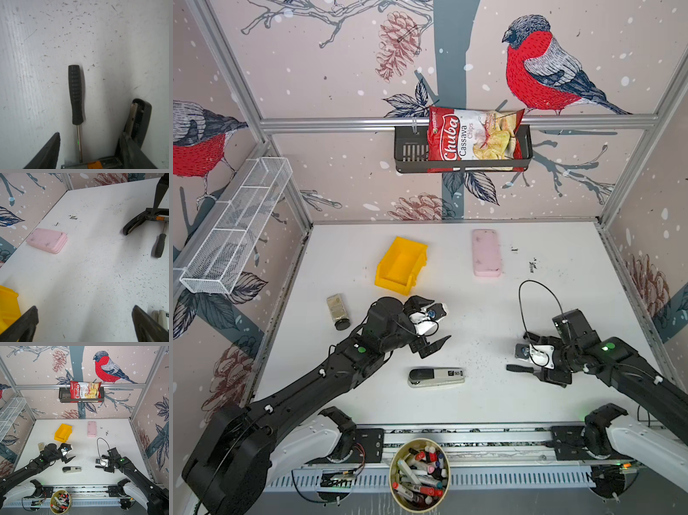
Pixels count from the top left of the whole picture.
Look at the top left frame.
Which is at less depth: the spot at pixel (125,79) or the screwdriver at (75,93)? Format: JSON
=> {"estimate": "screwdriver at (75,93)"}
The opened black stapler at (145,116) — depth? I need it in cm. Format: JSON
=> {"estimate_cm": 12.7}
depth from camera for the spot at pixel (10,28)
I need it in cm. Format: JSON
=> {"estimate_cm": 11.9}
